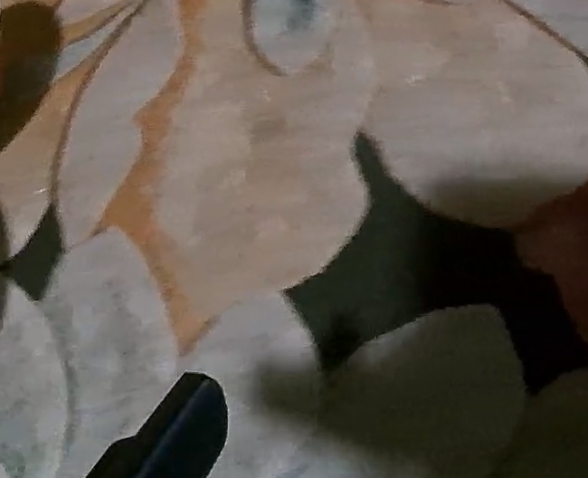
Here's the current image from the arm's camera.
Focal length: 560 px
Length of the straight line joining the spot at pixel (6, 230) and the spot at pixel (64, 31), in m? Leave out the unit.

0.115

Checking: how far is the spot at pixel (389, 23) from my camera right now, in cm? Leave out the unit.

25.0

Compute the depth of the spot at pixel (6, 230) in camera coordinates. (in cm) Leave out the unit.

25.1

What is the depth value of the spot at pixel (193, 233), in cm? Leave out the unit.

23.2

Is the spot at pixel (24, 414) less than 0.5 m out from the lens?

Yes

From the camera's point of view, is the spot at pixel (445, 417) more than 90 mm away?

Yes

